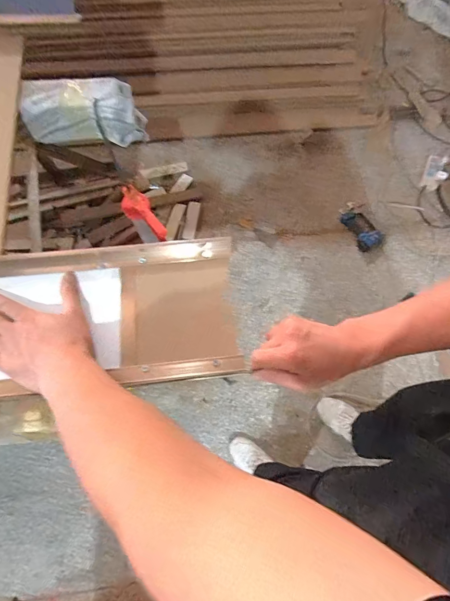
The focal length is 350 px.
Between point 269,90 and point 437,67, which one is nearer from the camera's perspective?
point 269,90

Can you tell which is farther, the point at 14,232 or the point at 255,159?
the point at 255,159

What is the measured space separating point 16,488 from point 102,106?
1.27 meters

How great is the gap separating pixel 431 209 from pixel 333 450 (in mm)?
1160

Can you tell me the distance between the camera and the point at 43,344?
41.1cm

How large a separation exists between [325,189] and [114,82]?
121.2 centimetres

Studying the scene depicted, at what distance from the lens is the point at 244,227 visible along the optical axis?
154.1 cm

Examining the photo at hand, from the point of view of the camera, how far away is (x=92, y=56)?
1520mm

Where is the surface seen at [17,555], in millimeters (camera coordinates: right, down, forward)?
(-672, 824, 1166)

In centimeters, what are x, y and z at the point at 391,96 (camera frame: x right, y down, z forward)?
(89.5, -109.6, 181.6)

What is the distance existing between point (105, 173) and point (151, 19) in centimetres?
70.0

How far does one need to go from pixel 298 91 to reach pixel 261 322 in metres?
1.18

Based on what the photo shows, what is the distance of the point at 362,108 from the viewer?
5.775 ft

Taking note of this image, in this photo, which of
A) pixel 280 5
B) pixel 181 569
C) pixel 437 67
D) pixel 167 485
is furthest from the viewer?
pixel 437 67

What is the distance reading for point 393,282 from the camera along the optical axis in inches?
57.90

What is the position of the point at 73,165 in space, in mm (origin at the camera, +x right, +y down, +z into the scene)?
(-645, -576, 1478)

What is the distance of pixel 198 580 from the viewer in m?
0.16

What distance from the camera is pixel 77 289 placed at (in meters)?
0.47

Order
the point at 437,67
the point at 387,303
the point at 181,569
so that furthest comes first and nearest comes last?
the point at 437,67 > the point at 387,303 > the point at 181,569

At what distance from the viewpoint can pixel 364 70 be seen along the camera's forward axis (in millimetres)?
1799

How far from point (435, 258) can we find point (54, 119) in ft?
5.08

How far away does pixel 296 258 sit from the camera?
1520 mm

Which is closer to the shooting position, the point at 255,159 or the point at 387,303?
the point at 387,303
